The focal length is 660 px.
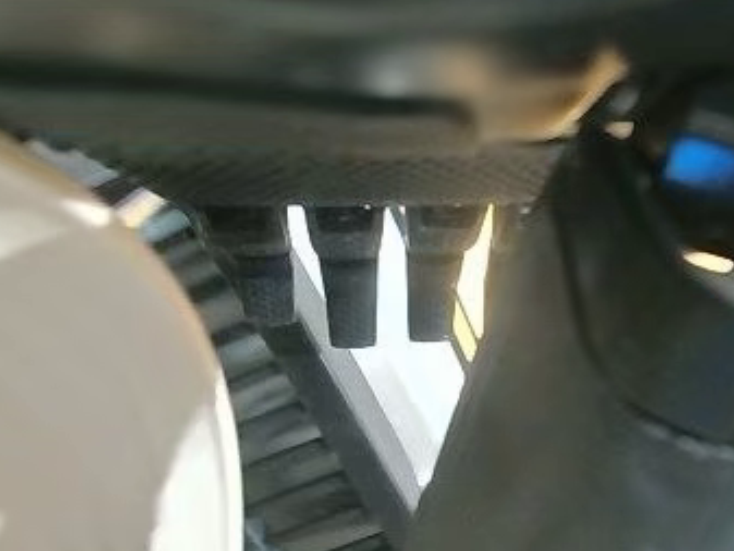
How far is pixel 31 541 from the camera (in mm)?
124

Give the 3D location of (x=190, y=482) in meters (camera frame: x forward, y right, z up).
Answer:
(0.129, -0.035, -0.041)

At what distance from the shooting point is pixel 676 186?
54 mm

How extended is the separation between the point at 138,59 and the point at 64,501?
9.7cm

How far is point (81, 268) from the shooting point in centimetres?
10.8

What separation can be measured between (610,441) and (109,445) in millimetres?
100

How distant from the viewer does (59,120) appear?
0.07 meters

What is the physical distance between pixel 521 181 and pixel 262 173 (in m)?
0.03

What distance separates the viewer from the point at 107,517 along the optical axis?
0.13 m

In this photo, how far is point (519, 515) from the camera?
0.06 meters

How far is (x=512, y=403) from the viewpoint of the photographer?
2.38 inches

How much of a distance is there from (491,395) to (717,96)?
3.2cm

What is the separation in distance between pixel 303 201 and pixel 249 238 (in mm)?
27

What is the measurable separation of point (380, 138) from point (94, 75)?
2.5cm

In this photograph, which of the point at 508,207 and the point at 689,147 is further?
the point at 508,207

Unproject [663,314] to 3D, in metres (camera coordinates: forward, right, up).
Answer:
(0.048, 0.022, -0.003)

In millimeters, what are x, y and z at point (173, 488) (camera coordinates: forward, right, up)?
(129, -38, -42)

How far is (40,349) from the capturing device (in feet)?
0.37

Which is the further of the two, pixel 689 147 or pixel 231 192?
pixel 231 192

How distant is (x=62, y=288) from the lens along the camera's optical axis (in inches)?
4.27

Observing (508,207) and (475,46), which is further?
(508,207)
